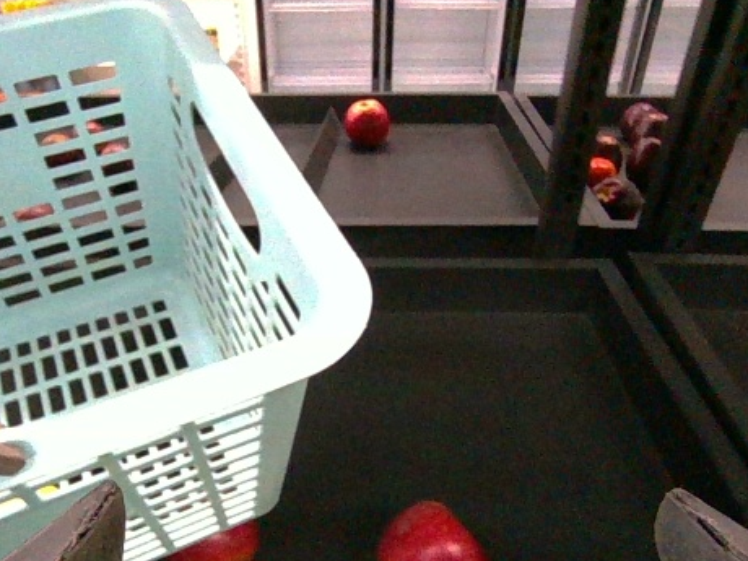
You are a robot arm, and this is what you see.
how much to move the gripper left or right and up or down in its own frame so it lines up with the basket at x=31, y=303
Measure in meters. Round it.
0.22 m left; 0.12 m down

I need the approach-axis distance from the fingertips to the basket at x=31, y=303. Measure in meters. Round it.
0.33 m

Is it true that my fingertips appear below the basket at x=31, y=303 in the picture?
yes

